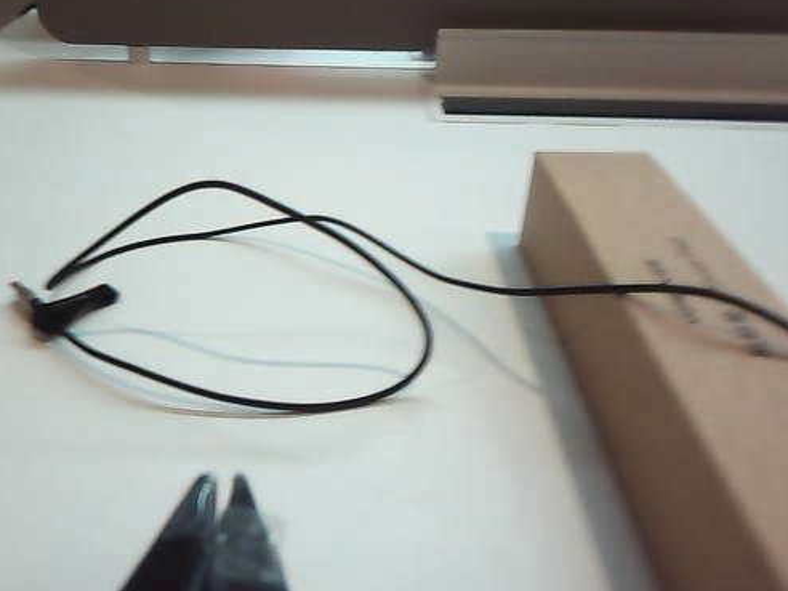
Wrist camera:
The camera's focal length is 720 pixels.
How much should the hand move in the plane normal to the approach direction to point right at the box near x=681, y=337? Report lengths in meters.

Move 0.155 meters to the right and 0.097 meters down.

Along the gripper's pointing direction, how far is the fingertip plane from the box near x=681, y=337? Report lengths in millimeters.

Roughly 156 millimeters.

